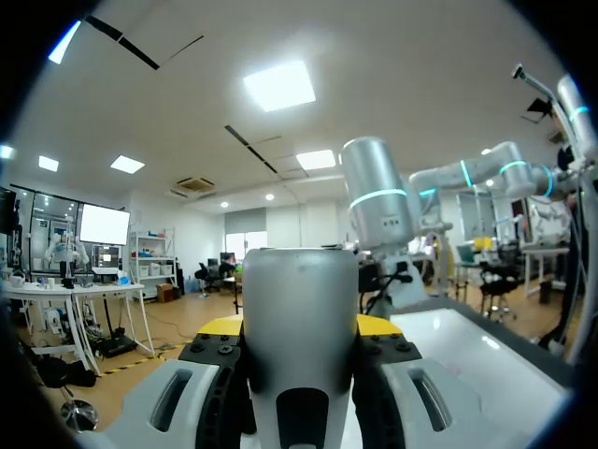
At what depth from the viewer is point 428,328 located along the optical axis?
435mm

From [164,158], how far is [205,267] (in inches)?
119.48

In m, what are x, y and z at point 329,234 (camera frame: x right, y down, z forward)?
(0.644, 0.070, 4.981)

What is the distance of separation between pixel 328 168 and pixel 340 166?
0.249m

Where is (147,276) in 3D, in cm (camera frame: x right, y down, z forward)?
(-334.5, 95.7, 317.6)

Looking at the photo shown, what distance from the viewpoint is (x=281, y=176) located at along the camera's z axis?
4003mm

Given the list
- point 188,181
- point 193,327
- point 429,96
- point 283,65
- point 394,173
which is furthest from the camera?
point 188,181

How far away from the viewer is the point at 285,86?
5.102ft

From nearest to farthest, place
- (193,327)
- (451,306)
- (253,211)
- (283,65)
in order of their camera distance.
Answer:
1. (451,306)
2. (283,65)
3. (193,327)
4. (253,211)

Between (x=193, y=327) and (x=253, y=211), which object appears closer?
(x=193, y=327)

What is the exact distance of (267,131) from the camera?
7.989ft

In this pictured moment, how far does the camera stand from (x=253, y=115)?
81.16 inches

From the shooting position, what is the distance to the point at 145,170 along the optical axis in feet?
8.942

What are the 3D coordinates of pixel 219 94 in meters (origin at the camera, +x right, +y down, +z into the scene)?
(-0.909, -1.466, 1.610)

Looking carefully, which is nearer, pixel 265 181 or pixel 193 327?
pixel 193 327

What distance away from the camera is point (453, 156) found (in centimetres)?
288.4

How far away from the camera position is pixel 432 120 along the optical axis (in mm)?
2017

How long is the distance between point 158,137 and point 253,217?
3.671m

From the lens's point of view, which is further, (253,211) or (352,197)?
(253,211)

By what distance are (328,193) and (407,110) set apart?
305.8 centimetres

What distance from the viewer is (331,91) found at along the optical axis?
5.727 feet

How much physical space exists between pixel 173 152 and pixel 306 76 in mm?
2331

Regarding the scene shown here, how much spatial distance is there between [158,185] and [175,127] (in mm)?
2237
